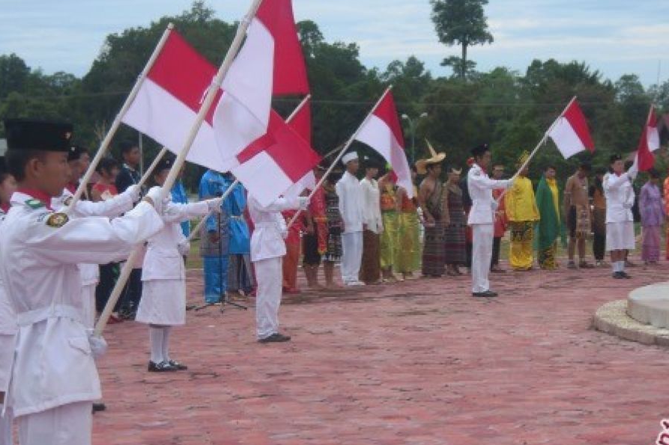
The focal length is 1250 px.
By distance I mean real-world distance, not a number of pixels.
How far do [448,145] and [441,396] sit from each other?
198 ft

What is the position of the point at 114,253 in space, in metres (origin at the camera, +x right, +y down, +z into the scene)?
(-0.87, 0.12, 4.95)

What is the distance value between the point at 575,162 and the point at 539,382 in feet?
131

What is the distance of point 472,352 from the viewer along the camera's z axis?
1176 centimetres

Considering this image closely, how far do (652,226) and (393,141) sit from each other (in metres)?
8.64

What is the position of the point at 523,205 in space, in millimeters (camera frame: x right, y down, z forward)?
(3394, -311, 22414)

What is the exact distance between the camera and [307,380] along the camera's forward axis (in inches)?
410

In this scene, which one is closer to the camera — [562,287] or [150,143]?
[562,287]

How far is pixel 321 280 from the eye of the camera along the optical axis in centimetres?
2160

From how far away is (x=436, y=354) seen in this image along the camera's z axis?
11723 mm

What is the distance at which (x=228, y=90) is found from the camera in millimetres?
7576

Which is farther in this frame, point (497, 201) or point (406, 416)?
point (497, 201)

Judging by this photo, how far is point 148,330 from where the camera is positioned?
14.8 m

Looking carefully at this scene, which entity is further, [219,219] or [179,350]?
[219,219]

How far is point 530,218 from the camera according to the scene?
880 inches

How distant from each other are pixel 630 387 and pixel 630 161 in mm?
16726

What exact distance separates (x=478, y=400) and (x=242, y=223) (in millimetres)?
9001

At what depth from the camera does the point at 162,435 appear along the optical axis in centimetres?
838

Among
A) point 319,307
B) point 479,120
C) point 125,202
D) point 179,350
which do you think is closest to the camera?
point 125,202

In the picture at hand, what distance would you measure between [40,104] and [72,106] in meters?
1.78

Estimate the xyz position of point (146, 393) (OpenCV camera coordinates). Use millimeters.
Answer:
(-1517, 1379, 10120)

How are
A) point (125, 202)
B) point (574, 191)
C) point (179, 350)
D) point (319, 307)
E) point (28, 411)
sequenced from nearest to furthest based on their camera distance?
point (28, 411) → point (125, 202) → point (179, 350) → point (319, 307) → point (574, 191)

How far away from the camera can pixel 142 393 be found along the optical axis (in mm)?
10128
